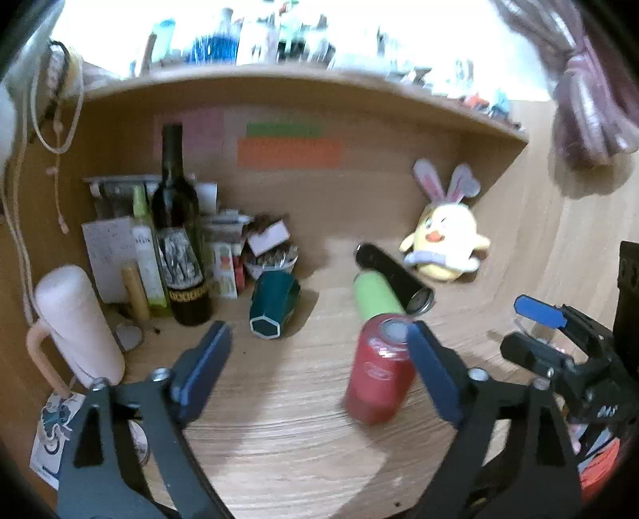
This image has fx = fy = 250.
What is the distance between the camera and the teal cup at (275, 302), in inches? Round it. Roughly 13 in.
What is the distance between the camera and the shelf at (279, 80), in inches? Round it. Roughly 9 in.
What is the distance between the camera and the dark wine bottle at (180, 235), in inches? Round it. Roughly 11 in.
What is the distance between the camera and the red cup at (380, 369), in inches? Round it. Roughly 7 in.
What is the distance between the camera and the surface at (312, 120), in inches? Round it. Roughly 17 in.
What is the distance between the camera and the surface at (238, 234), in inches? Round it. Roughly 15 in.
